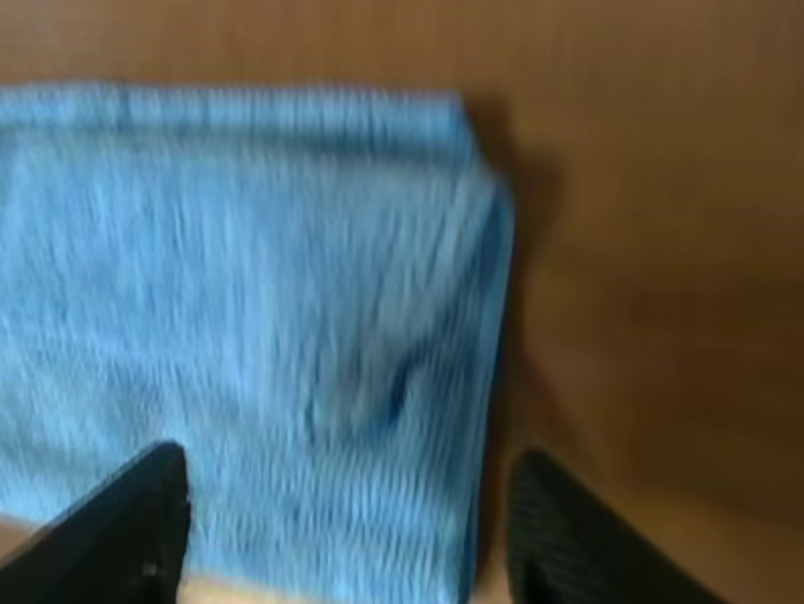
How far does the TCP still need to travel forward to reach the level of the cloth at x=71, y=272? I need it in inches.
3.3
The cloth at x=71, y=272, relative to the gripper: left side or right side?
left
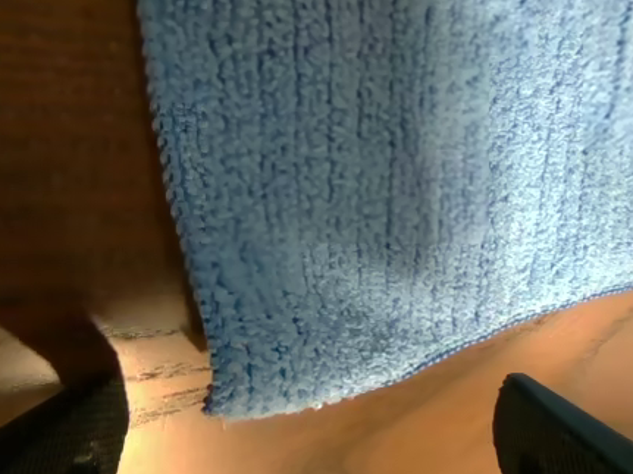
How far does the TCP still need to travel forward to reach the level of the cloth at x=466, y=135? I need it in inches.
1.7
The cloth, relative to the gripper: left side or right side?
right
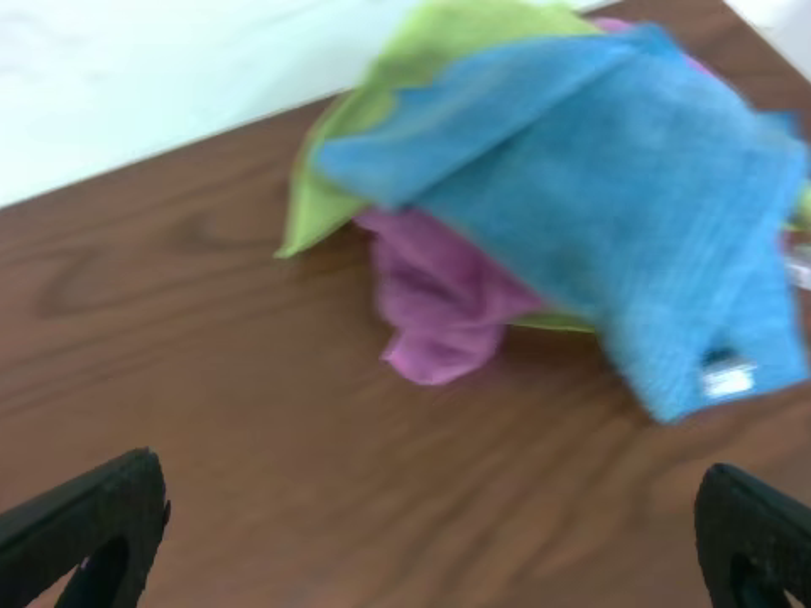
How far does the TCP still need to travel forward to reach the level of the cloth at x=610, y=174? I need it in inches.
7.6
The small white tag at x=810, y=259, relative to the gripper: left side or right side?
right
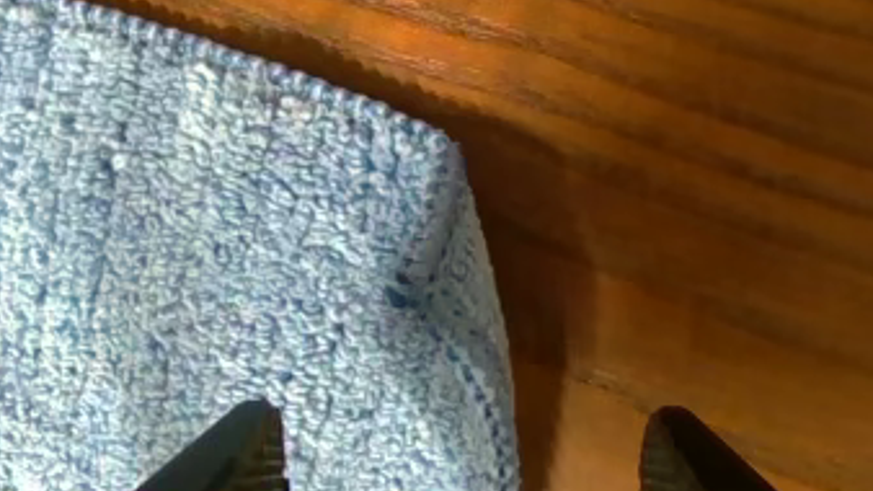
How far does the TCP still need to travel forward to reach the level of the cloth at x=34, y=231? I need it in inches.
1.4
The cloth, relative to the gripper: left side or right side?
left
